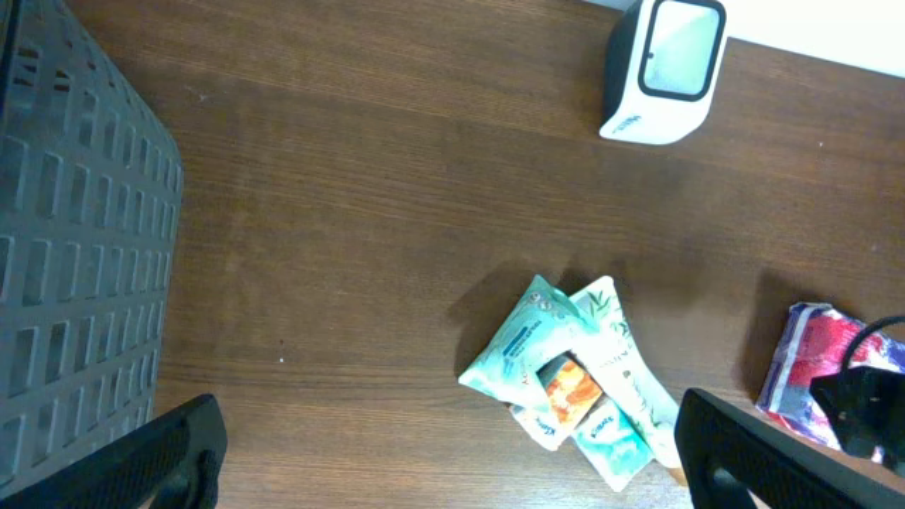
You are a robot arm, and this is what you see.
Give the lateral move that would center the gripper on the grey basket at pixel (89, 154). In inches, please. 6.9 in left
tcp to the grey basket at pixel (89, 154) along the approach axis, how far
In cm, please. 14.8 cm
